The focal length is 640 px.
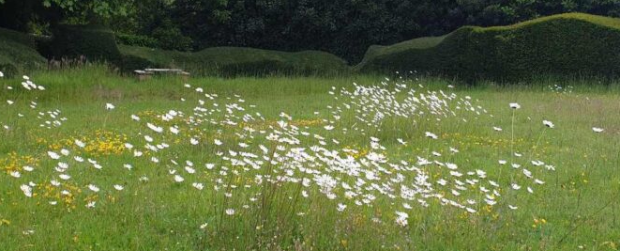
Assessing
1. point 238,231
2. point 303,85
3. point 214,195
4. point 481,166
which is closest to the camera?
point 238,231

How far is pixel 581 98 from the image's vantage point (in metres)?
13.2

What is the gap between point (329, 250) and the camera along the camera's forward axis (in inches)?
158

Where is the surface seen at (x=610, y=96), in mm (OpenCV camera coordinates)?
(6550, -635, 13786)

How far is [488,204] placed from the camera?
5.23 metres

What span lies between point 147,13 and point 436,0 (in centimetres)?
992

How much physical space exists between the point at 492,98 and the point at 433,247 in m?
9.92

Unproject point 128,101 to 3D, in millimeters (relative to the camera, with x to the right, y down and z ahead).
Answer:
(-3332, -451, 11799)

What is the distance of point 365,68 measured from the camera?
59.1ft

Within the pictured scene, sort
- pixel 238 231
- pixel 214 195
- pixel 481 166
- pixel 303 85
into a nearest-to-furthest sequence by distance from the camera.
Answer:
pixel 238 231 → pixel 214 195 → pixel 481 166 → pixel 303 85

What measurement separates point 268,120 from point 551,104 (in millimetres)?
5736

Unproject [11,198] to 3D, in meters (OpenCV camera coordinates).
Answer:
(-2.26, 0.55, 4.90)

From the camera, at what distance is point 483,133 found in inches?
350

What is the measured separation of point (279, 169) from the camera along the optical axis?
4919 mm

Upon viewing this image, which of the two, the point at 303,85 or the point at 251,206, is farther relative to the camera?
the point at 303,85

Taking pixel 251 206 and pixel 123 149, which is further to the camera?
pixel 123 149

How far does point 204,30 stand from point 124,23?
5.08m

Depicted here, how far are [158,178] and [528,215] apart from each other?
319 cm

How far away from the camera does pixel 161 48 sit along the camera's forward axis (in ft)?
68.3

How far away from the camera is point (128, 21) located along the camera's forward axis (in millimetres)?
24906

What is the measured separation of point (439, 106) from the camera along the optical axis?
10552mm

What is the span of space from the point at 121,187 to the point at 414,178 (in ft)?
8.46

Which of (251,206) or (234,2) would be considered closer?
(251,206)
